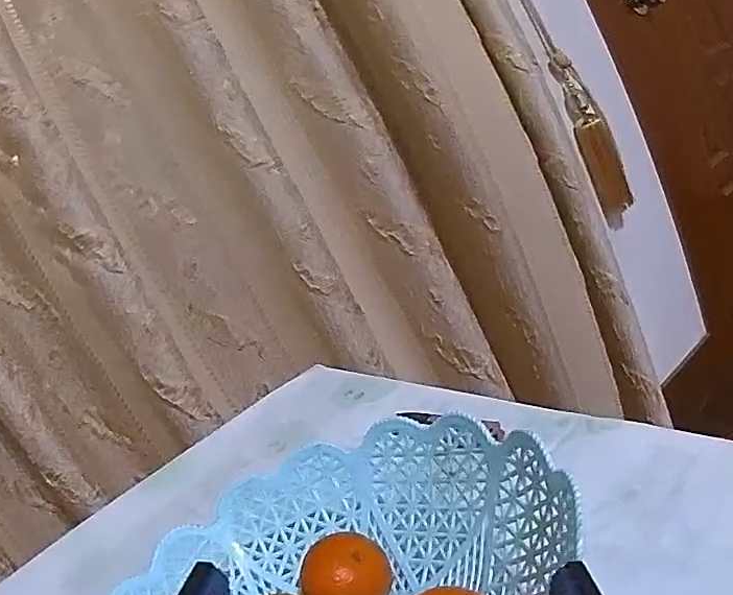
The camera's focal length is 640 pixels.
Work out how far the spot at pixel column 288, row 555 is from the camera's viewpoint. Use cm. Estimated at 29.0 centimetres.
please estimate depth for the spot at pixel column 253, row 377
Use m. About 0.841 metres from the camera.
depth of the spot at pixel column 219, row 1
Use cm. 76.0 centimetres or so.
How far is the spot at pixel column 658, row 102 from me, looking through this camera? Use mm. 1358 millimetres or so.
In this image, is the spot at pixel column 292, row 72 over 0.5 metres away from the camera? Yep.
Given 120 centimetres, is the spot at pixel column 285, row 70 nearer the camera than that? Yep.
